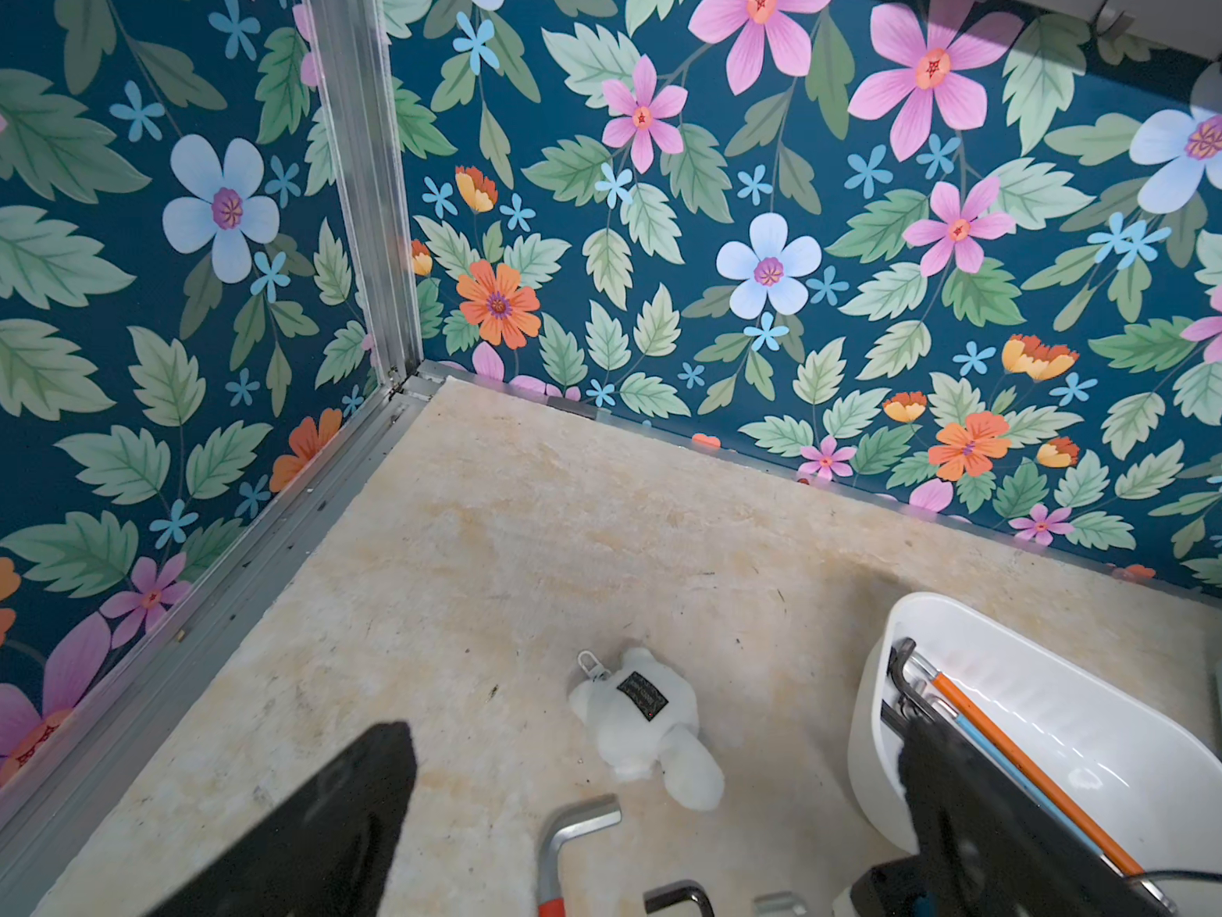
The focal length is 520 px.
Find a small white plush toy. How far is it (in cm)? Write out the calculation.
Position in the image: (637, 707)
Endpoints: (603, 758), (696, 700)
Span in the image = √((696 - 603)² + (758 - 700)²) = 110 px
Physical span ≈ 6.4 cm
Depth = focal length × physical span / span in the image = 520 × 6.4 / 110 = 30.3 cm
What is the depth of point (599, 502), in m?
0.483
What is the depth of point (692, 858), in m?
0.311
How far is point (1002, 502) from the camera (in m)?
0.558
